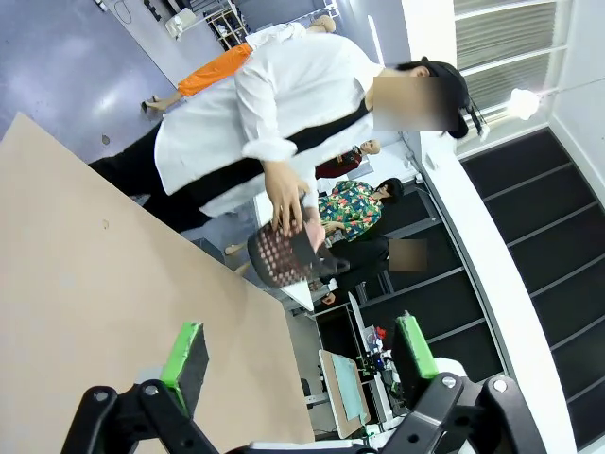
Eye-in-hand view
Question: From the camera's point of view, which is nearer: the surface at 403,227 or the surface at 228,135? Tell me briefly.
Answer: The surface at 228,135 sits closer.

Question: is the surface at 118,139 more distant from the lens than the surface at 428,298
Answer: No.

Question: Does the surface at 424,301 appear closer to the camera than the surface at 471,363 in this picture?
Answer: No.

